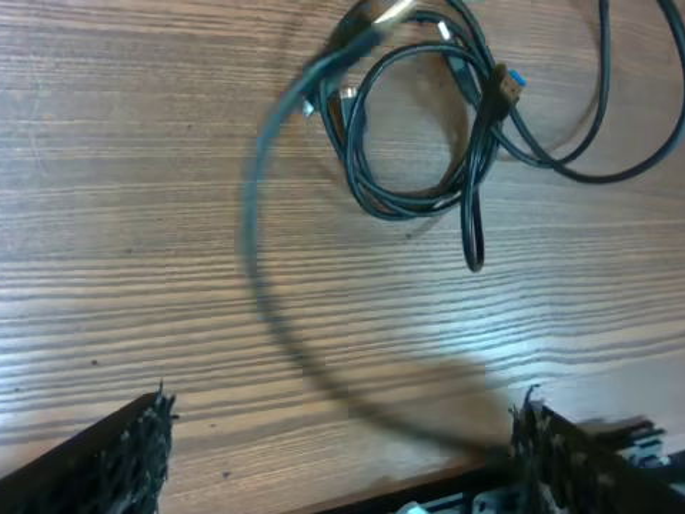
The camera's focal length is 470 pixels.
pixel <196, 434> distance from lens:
32 centimeters.
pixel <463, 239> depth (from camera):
34 centimeters.
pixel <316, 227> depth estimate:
31 centimeters.
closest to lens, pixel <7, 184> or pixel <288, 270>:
Pixel <7, 184>.
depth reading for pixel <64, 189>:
25 centimeters.
